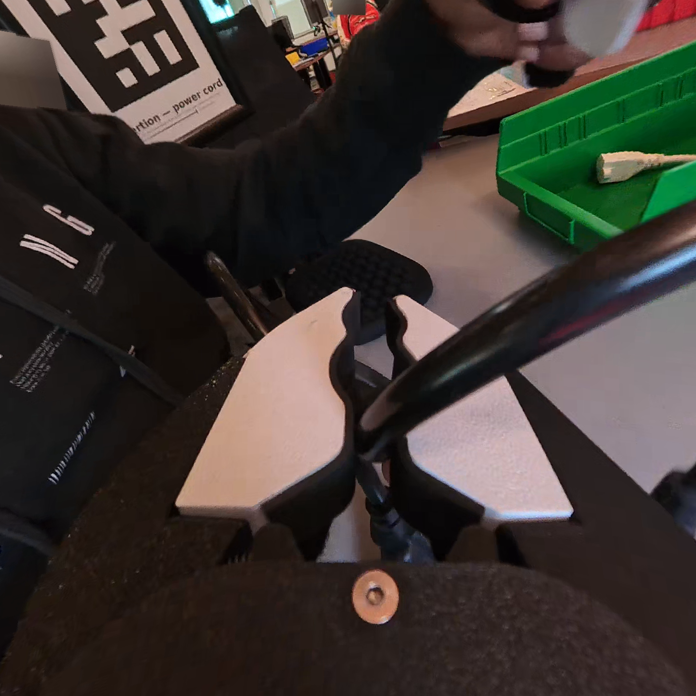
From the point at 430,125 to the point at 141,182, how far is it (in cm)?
25.4

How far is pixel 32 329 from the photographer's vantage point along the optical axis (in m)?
0.273

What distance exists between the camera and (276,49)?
1057 millimetres

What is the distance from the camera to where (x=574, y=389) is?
260 mm

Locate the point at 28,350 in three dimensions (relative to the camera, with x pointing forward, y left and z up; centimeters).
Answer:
(26.8, 20.0, 0.1)

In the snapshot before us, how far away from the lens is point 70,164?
33.2 centimetres

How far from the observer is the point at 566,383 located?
265 mm

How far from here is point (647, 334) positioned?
0.267m

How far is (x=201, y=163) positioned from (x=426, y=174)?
0.376 m

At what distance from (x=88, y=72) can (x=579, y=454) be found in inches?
28.79

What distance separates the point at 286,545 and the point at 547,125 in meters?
0.482

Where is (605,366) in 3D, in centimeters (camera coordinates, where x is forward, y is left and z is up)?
(26.3, -18.3, -1.1)

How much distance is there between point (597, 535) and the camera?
0.194 ft

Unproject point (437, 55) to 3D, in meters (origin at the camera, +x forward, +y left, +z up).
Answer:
(0.210, -0.053, 0.169)

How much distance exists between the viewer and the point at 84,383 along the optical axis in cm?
29.2

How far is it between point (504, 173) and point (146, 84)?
0.538m

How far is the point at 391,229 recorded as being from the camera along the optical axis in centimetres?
51.3
